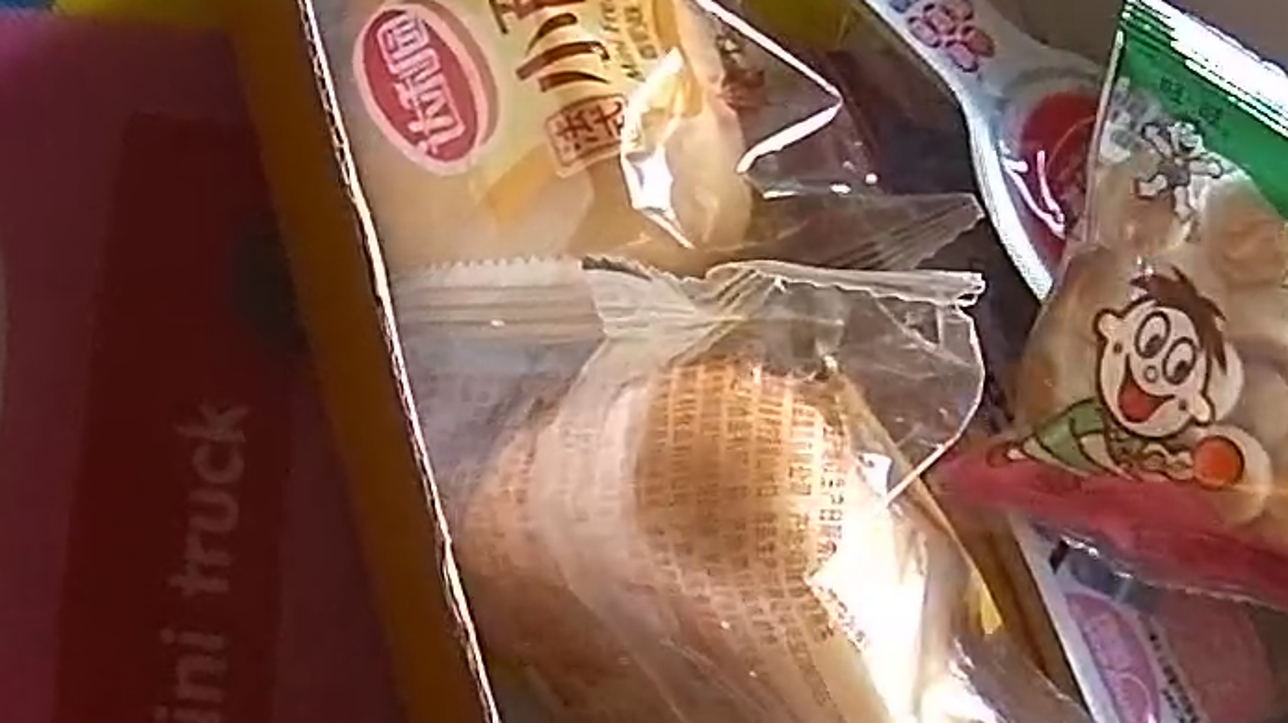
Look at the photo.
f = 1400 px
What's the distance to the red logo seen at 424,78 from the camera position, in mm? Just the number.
176
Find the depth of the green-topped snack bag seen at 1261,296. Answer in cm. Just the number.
16.1
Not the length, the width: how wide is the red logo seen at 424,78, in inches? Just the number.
0.6
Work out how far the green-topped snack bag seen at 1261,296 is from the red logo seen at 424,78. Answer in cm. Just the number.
11.3
